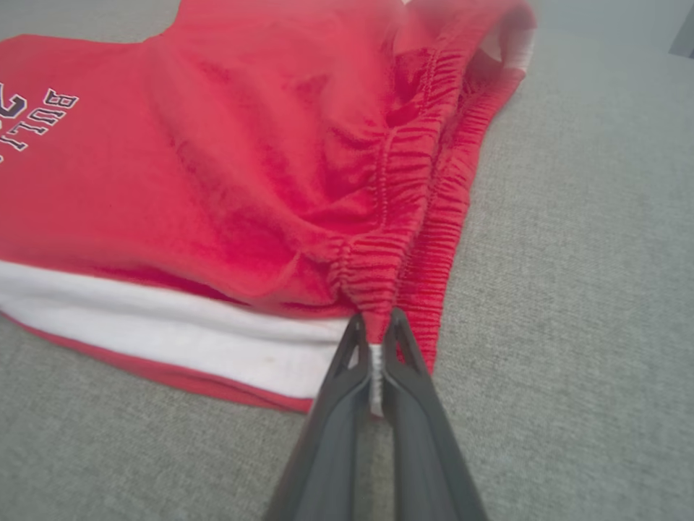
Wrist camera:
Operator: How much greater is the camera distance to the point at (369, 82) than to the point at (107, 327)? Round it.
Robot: The camera's distance to the point at (369, 82) is greater than its distance to the point at (107, 327) by 5 cm.
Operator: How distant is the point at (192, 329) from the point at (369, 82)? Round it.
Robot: The point at (192, 329) lies at a distance from the point at (369, 82) of about 13 cm.
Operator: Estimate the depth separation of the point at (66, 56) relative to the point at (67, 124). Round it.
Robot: Along the optical axis, the point at (66, 56) is offset behind the point at (67, 124) by 3 cm.
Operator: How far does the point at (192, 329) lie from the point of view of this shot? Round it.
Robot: The distance from the camera to the point at (192, 329) is 11 cm.
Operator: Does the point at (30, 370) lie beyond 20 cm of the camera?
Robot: No.
